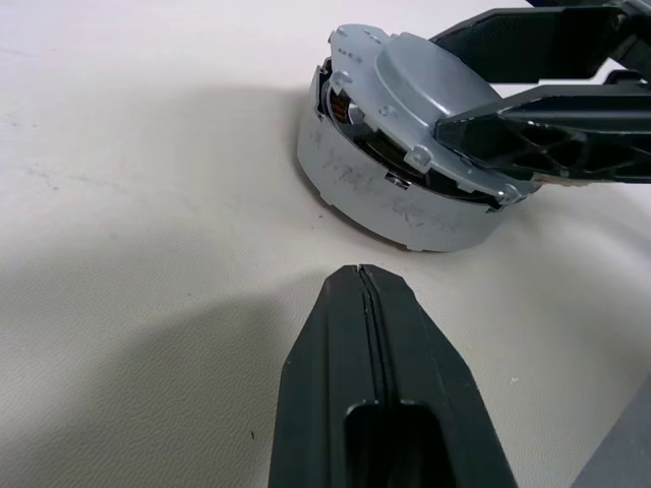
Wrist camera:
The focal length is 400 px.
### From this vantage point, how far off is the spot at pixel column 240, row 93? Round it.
17 cm

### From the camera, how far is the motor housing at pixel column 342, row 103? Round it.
13 cm

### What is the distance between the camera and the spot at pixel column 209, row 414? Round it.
9 cm

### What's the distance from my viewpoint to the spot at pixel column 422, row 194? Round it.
12 cm

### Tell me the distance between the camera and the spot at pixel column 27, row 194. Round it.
11 cm

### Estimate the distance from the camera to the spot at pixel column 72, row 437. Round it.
8 cm

